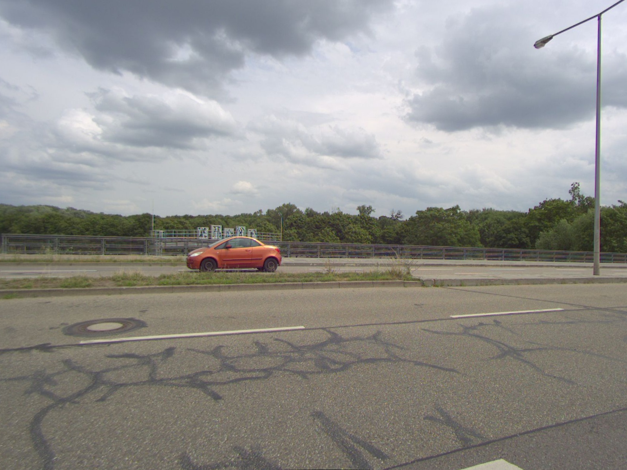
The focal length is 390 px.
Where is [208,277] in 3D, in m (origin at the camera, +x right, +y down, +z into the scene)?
(-2.50, 0.97, 9.31)

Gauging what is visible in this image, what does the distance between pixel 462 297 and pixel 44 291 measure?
8.76 meters

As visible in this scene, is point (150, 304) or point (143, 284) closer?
point (150, 304)

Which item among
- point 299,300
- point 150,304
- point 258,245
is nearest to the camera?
point 150,304

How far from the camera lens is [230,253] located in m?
15.5

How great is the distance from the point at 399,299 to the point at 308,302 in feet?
6.95

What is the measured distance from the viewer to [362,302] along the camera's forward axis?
806 centimetres

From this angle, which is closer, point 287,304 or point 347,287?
point 287,304

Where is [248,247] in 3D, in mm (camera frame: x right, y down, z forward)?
(-2625, 492, 15799)

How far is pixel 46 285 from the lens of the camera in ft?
25.8

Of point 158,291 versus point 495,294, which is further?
point 495,294

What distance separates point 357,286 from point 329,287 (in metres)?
0.80

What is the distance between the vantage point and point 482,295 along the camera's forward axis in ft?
30.6

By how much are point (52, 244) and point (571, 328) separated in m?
24.4

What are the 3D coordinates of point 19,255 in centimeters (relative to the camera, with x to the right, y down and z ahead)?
(-1337, 92, 1817)

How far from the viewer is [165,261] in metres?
19.9

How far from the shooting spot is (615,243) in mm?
44115

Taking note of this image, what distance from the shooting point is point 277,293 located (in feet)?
28.7

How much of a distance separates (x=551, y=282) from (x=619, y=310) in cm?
480

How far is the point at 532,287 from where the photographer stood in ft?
36.5

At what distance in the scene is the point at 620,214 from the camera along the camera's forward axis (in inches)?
1769

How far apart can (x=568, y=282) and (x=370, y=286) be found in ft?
25.1

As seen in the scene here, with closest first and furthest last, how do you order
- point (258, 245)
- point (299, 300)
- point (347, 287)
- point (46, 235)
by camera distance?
point (299, 300) < point (347, 287) < point (258, 245) < point (46, 235)
